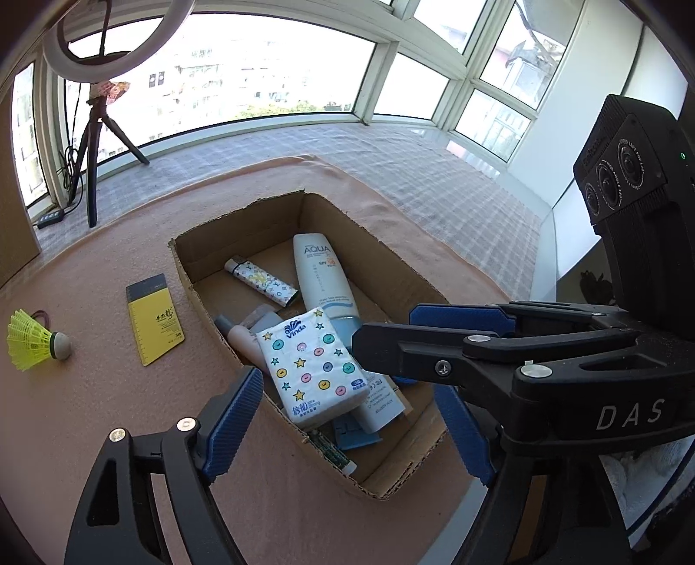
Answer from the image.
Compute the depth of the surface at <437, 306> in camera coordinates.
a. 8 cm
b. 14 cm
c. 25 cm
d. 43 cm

b.

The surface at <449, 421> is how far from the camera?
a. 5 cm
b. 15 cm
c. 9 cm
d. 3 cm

c.

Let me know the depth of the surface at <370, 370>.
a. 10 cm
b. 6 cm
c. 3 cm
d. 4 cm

a.

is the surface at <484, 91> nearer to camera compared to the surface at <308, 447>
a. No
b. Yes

a.

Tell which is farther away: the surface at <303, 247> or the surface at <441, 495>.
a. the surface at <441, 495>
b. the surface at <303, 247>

b.

